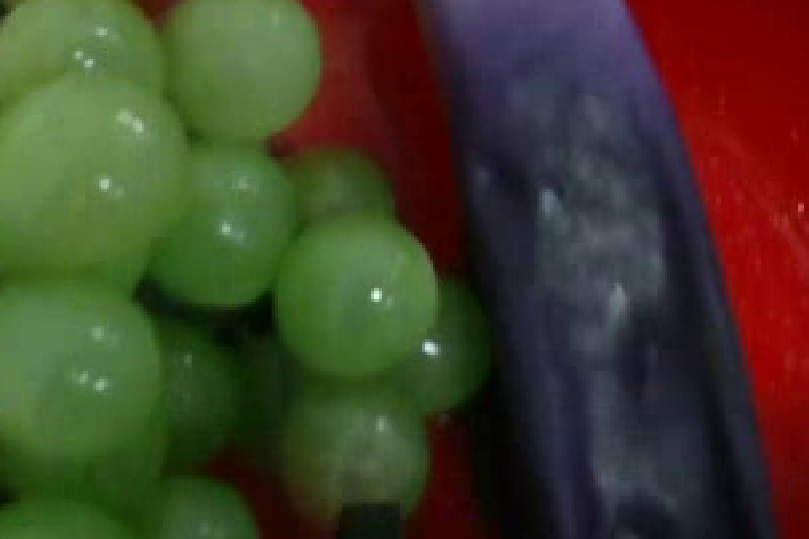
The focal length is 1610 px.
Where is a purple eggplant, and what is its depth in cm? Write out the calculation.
Position in the image: (586, 324)
Opposite edges: (472, 272), (710, 221)
Span in the image = √((710 − 472)² + (272 − 221)²) = 243 px
Actual span ≈ 3.2 cm
Distance from the camera = focal length × actual span ÷ span in the image = 1610 × 3.2 ÷ 243 = 21.2 cm
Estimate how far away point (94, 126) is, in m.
0.17
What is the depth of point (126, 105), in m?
0.17
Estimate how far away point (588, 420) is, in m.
0.20
